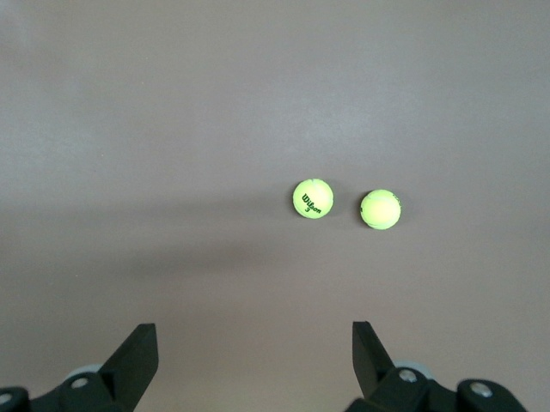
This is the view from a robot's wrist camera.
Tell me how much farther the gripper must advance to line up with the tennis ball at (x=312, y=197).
14.9 in
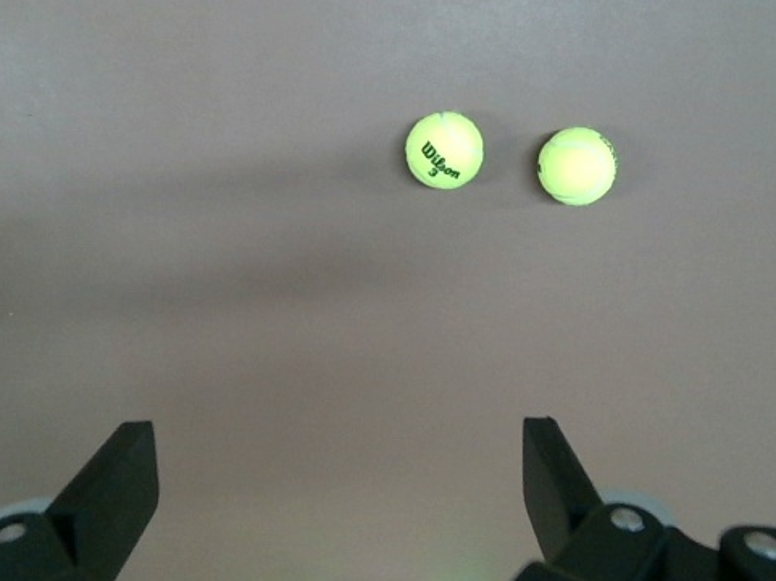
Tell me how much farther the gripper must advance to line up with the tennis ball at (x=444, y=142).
14.4 in
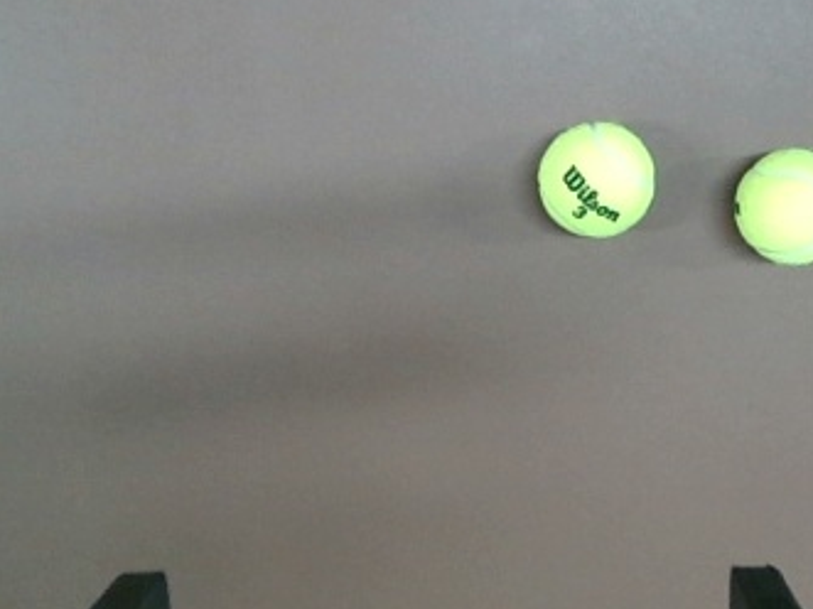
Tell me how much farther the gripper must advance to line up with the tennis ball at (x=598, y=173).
14.7 in
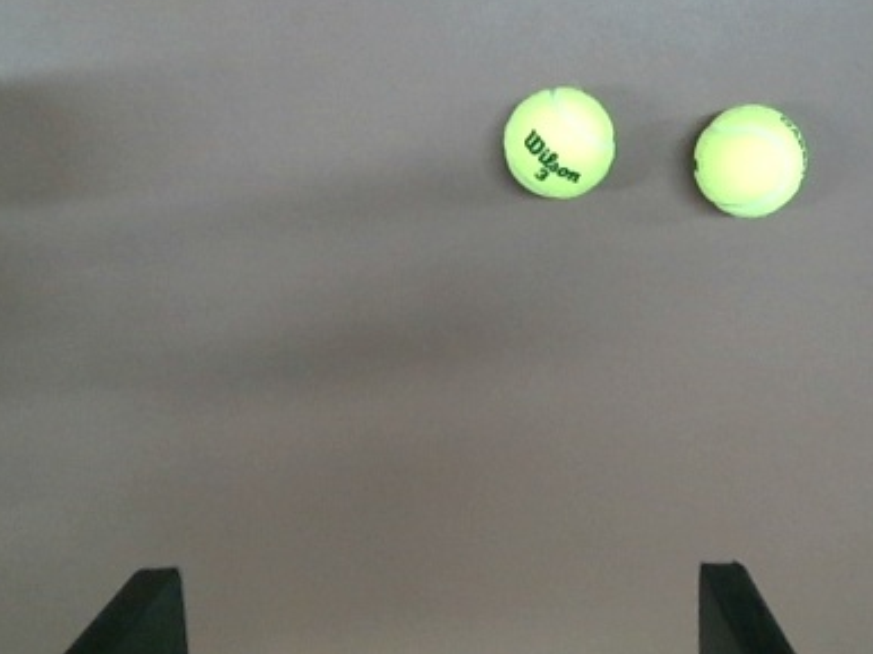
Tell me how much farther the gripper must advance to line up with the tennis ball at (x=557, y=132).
14.1 in
